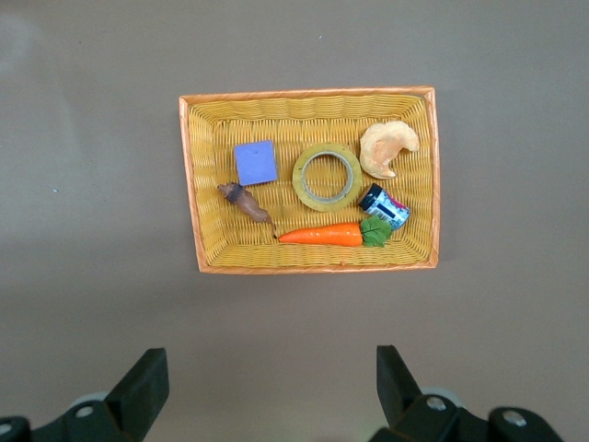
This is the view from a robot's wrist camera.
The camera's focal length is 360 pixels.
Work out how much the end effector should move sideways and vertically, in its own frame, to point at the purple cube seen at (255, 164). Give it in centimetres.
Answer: 5.0cm to the left, then 10.4cm up
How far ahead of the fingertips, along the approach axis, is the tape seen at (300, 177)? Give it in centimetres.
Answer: About 42.4cm
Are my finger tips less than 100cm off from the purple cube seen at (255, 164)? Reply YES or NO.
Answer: YES
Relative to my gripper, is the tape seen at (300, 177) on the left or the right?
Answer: Right
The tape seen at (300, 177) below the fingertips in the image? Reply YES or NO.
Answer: NO
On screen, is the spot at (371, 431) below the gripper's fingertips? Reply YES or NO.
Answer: YES
